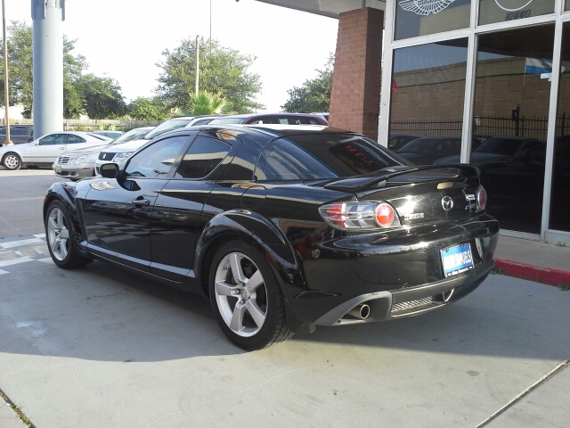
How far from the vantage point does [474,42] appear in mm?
8438

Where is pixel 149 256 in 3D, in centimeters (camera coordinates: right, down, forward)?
(-114, 36, 504)

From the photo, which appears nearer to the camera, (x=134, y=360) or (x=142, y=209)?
(x=134, y=360)

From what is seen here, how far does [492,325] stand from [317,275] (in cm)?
185

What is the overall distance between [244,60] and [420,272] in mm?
55220

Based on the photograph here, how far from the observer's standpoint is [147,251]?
5.05 m

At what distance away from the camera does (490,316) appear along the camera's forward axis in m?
4.95

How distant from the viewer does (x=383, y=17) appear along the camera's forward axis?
34.9ft

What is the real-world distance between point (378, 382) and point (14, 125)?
31092mm

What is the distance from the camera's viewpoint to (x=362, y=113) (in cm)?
1041

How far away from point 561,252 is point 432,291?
3924mm

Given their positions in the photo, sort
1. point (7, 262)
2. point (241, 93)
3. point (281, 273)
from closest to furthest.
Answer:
1. point (281, 273)
2. point (7, 262)
3. point (241, 93)

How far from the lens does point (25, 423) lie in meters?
3.20

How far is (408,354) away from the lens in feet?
13.5

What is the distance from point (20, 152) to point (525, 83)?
18.0m

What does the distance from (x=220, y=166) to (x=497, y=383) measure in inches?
97.9

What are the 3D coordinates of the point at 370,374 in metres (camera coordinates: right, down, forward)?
(0.54, 1.02, 3.79)

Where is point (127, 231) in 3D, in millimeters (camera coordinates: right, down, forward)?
(-1387, 153, 5273)

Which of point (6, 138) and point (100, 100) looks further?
point (100, 100)

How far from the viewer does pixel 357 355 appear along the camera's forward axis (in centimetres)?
412

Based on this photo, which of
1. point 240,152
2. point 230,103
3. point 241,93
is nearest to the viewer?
point 240,152

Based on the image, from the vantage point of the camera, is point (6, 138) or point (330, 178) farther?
point (6, 138)

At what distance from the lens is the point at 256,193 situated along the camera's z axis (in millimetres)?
4129
